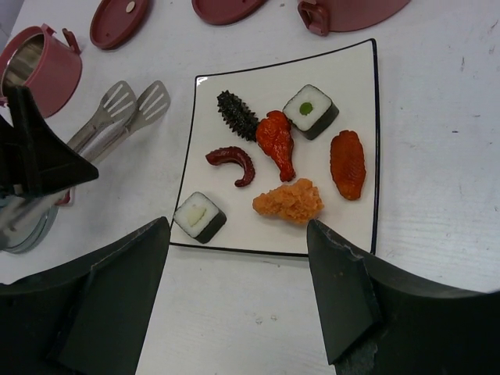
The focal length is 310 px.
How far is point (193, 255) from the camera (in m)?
0.35
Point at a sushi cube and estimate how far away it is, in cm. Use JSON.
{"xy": [198, 216], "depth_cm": 31.3}
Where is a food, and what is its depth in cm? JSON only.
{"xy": [295, 203], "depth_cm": 26.6}
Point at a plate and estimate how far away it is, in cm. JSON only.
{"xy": [344, 73], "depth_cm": 32.8}
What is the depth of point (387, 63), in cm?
31.3
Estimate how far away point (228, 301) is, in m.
0.31
